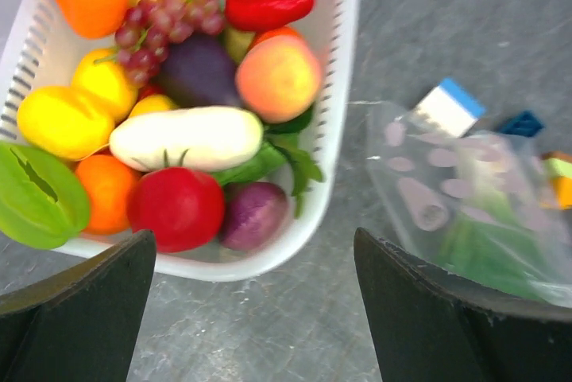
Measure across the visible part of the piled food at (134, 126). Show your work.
Actual size ~ 24.1 cm
Edge pixels: (18, 126), (307, 126)
Apparent size = 307 - 18 = 289 px
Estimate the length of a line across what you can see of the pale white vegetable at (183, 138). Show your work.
Actual size ~ 12.8 cm
Edge pixels: (110, 138), (261, 138)
Apparent size = 261 - 110 = 151 px
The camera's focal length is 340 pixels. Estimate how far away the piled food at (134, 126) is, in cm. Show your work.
Depth = focal length * actual size / apparent size = 340 * 24.1 / 289 = 28.4 cm
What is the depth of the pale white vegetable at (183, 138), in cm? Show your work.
Depth = focal length * actual size / apparent size = 340 * 12.8 / 151 = 28.8 cm
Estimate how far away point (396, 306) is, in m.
0.103
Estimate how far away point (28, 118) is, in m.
0.270
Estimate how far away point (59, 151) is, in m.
0.277
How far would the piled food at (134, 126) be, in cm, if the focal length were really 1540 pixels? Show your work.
Depth = focal length * actual size / apparent size = 1540 * 24.1 / 289 = 128.4 cm
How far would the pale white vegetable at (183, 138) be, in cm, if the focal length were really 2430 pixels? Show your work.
Depth = focal length * actual size / apparent size = 2430 * 12.8 / 151 = 206.0 cm
